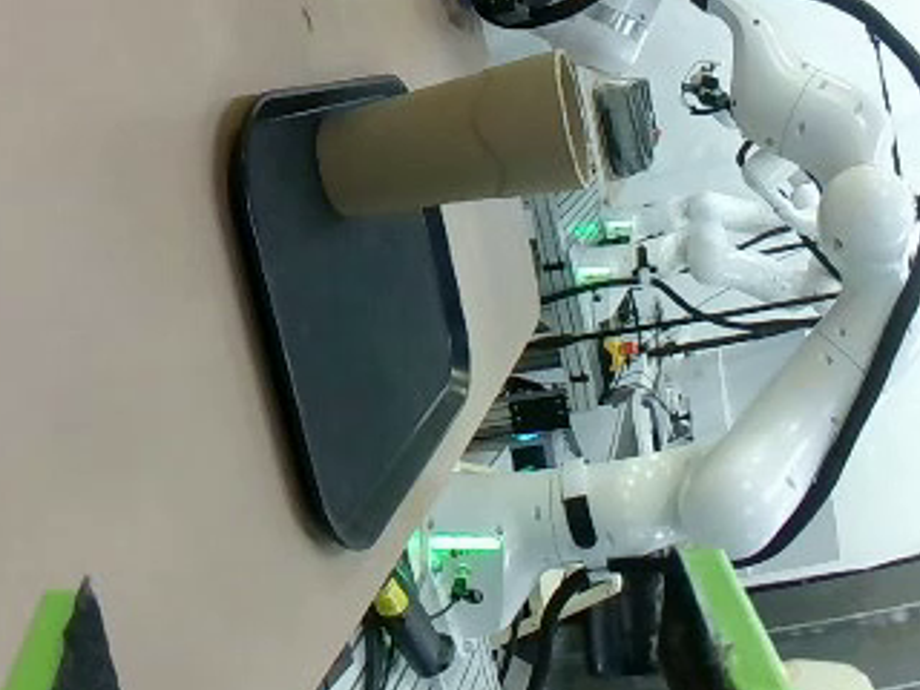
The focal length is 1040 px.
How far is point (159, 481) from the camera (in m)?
0.414
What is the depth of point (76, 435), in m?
0.367
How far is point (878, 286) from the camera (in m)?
0.990
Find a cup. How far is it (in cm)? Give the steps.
Position in the image: (507, 130)
Edge pixels: (442, 85), (465, 198)
Apparent size = sqrt((465 - 442)^2 + (198 - 85)^2) = 115 px
Real size: about 6.8 cm
Distance from the camera = focal length * real size / apparent size = 1040 * 6.8 / 115 = 61.5 cm
